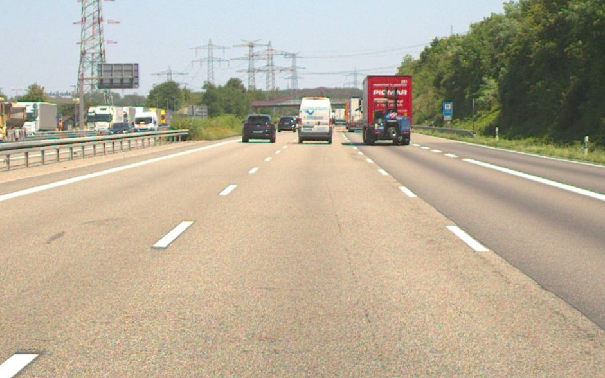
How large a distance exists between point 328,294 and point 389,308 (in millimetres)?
1346

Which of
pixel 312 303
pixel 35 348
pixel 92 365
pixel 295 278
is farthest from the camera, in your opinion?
pixel 295 278

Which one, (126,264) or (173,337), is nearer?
(173,337)

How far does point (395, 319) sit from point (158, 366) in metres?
3.64

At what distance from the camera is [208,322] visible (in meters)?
16.5

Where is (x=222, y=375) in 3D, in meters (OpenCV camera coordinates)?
(-0.48, 1.09, 13.05)

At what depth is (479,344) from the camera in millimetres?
15041

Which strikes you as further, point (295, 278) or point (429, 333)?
point (295, 278)

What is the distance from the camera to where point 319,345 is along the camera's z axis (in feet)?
48.8

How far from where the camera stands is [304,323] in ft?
54.6

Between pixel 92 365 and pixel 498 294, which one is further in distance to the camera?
pixel 498 294

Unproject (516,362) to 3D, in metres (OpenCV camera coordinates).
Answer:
(1.36, 1.09, 13.98)

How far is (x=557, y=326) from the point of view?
16449mm

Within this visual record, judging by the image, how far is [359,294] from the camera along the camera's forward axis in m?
19.2

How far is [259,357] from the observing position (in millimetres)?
14130

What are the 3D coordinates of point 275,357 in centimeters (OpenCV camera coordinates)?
(-17, 107, 1414)

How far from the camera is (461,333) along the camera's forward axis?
626 inches

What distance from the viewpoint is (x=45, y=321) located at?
643 inches

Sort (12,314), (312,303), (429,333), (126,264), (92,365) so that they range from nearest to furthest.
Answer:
(92,365)
(429,333)
(12,314)
(312,303)
(126,264)

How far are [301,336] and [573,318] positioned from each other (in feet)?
8.68

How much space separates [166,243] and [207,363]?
1312cm

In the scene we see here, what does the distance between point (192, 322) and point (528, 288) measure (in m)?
4.86

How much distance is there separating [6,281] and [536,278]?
5.18 metres
